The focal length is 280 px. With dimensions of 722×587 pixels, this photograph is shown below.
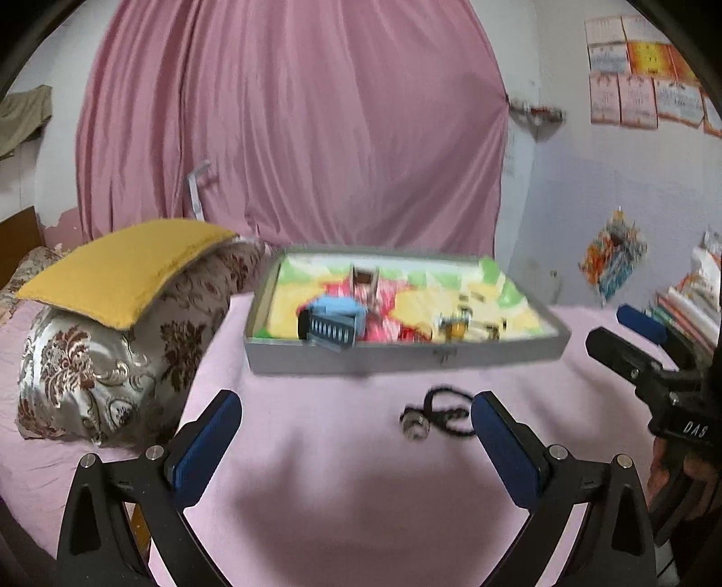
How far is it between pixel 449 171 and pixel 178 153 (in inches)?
51.28

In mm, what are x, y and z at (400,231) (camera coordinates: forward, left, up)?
(1303, -216, 406)

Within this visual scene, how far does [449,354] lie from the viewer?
225mm

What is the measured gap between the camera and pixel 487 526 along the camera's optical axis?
0.12 meters

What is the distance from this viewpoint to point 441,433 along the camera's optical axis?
0.18m

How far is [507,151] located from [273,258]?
1.44 m

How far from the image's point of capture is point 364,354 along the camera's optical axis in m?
0.21

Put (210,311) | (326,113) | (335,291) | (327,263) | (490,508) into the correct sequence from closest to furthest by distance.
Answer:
1. (490,508)
2. (335,291)
3. (327,263)
4. (210,311)
5. (326,113)

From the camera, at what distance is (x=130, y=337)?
0.37m

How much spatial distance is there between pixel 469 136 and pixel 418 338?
1.27 meters

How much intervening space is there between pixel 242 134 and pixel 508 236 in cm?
148.7

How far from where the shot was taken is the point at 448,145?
3.513 ft

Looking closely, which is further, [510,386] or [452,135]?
[452,135]

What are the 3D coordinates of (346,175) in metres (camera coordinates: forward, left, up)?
(1.141, 0.047, 0.624)

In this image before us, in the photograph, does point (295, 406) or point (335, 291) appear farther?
point (335, 291)

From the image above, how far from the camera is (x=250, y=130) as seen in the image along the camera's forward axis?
3.220ft

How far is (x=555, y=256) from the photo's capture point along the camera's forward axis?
1101 mm

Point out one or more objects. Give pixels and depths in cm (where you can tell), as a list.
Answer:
- floral cushion (104,361)
- pink bed sheet (339,474): 15.0 cm
